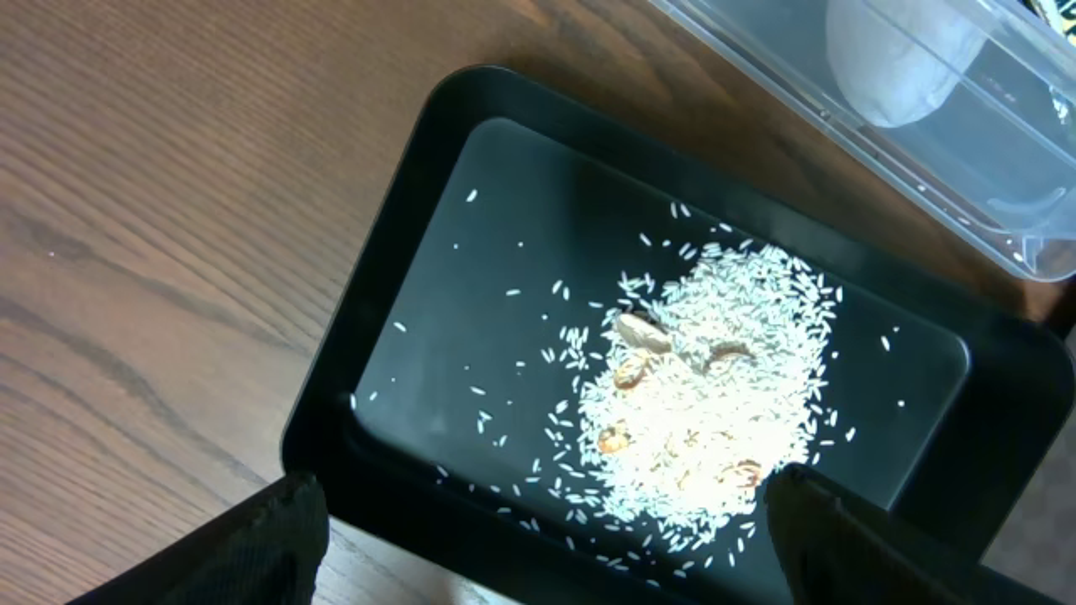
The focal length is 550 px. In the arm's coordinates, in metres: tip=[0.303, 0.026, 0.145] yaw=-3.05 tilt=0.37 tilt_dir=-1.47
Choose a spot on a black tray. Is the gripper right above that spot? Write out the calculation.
Black tray: at (577, 184)
Where the gripper would land: (540, 349)
Error right in the image ≈ 0.016 m
Error up in the image ≈ 0.074 m
Image right, in the arm's axes = (cos(yaw), sin(yaw)) = (cos(-3.05), sin(-3.05)) = (-0.996, -0.091)
Image up, in the arm's axes = (-sin(yaw), cos(yaw)) = (0.091, -0.996)
Move = error right * image right + error up * image up = 0.016 * (-0.996, -0.091) + 0.074 * (0.091, -0.996) = (-0.009, -0.075) m
Target = tip + move = (0.303, 0.026) + (-0.009, -0.075) = (0.294, -0.049) m
Distance to move = sqrt((-0.009)^2 + (-0.075)^2) = 0.076 m
Lined up (within 0.02 m)? 0.076 >= 0.02, so no
